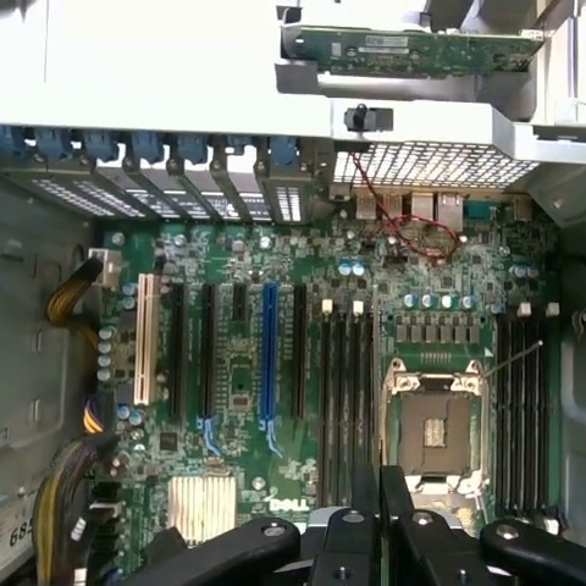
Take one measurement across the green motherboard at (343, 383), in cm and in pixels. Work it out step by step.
Actual size: about 31.3 cm
Edge pixels: (99, 399), (554, 370)
Apparent size = sqrt((554 - 99)^2 + (399 - 370)^2) = 456 px
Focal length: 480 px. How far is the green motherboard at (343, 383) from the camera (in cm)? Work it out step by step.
Distance from the camera = focal length * actual size / apparent size = 480 * 31.3 / 456 = 32.9 cm
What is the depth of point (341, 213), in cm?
32.9
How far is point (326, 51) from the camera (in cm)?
30.7
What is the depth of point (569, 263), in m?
0.34
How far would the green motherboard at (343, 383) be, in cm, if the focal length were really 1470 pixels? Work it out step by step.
Distance from the camera = focal length * actual size / apparent size = 1470 * 31.3 / 456 = 100.9 cm
